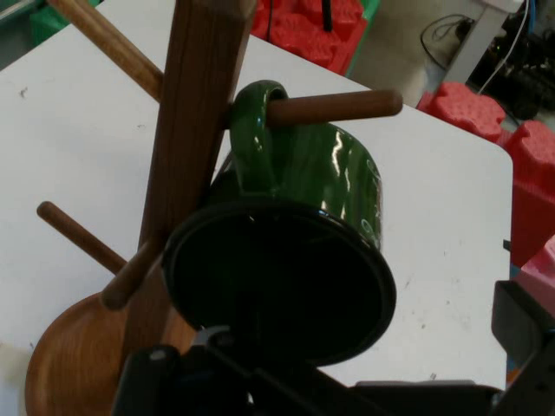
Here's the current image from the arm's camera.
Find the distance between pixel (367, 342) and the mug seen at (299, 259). ~4.6 cm
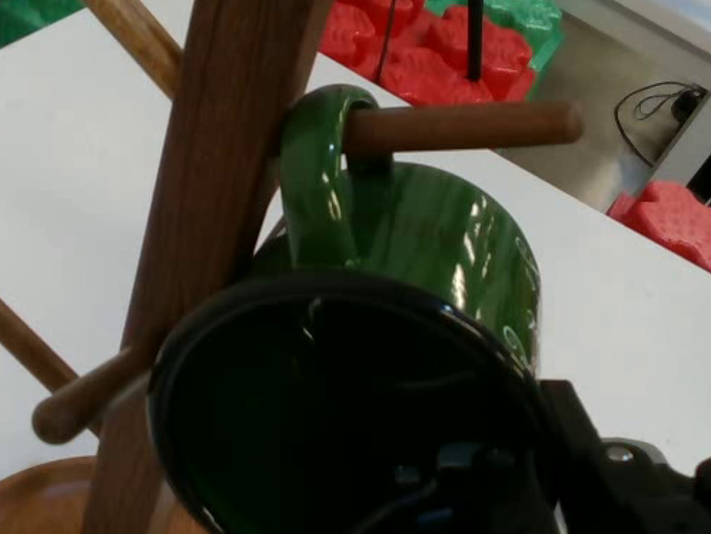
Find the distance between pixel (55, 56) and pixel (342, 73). ~25.1 cm
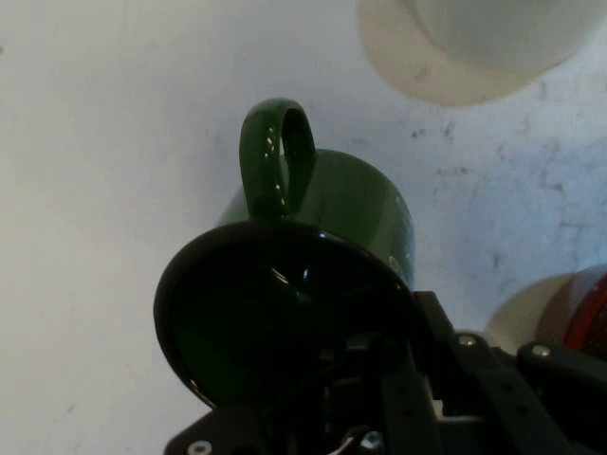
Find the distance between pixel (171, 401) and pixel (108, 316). ~6.2 cm
